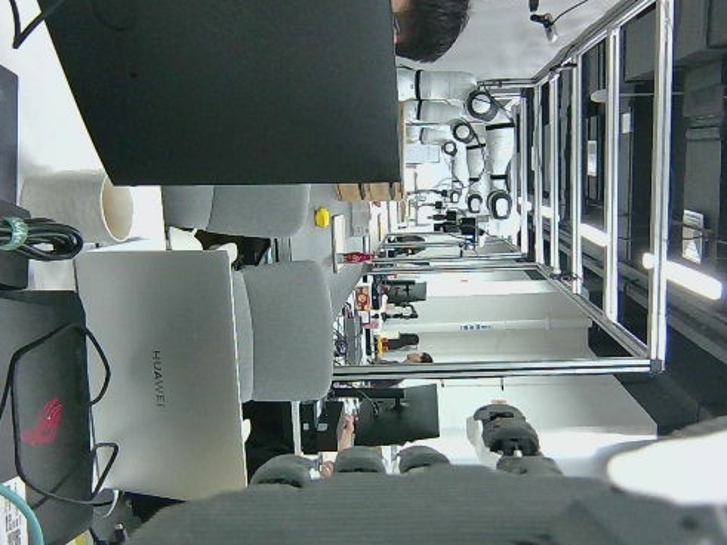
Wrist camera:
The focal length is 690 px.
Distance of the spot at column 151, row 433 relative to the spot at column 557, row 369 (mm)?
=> That's roughly 1405 mm.
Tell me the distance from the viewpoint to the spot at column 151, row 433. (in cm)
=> I'd say 83.6 cm.
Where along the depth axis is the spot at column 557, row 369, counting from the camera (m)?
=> Around 1.973 m.
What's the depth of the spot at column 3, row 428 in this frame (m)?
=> About 0.646 m.
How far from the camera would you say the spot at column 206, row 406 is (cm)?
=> It's 81.7 cm away.
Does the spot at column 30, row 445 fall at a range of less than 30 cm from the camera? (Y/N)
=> N
